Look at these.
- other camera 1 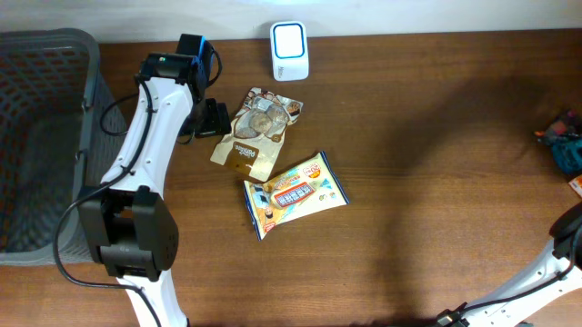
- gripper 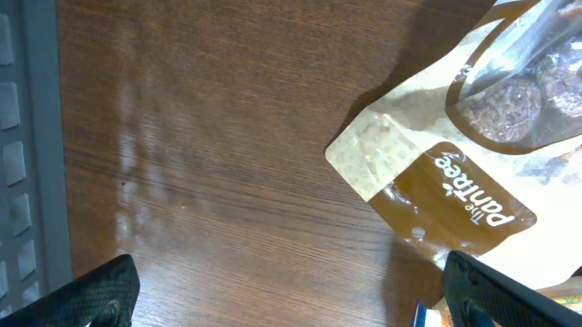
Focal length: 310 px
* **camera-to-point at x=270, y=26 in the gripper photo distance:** 0.20 m
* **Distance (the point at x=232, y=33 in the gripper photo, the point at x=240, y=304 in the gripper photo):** 0.22 m
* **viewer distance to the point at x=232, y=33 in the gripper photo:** 0.20 m
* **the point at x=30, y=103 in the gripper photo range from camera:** 0.23 m
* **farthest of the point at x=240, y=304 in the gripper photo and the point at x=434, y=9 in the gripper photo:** The point at x=240, y=304 in the gripper photo
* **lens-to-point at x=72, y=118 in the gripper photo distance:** 0.24 m
